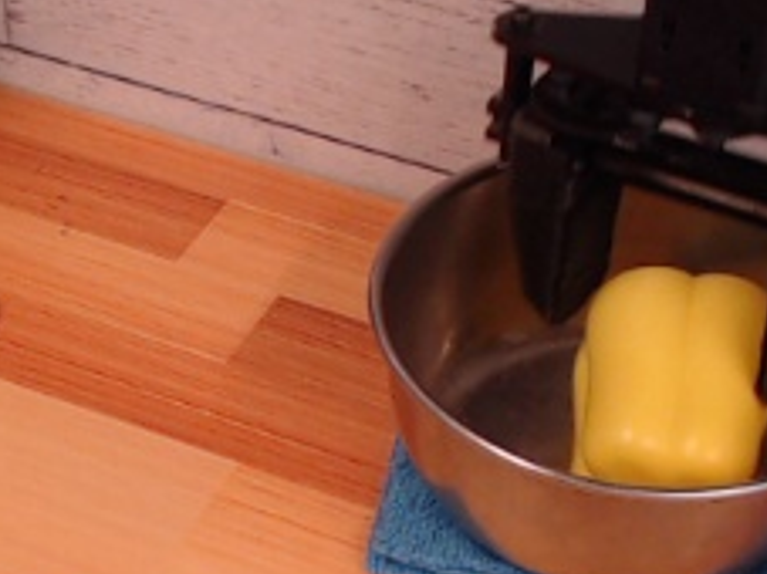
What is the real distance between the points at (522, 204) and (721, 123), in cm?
5.4
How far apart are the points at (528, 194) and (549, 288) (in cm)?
2.5
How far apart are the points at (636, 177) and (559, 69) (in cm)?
3.0
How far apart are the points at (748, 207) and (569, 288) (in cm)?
5.1
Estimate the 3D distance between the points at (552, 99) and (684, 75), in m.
0.037
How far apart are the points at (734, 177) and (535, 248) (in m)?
0.049
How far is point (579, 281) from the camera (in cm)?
47.2
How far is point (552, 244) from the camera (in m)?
0.454
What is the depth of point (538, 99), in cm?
44.3
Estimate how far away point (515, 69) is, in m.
0.446
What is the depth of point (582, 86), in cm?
44.1
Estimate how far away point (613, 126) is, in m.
0.442
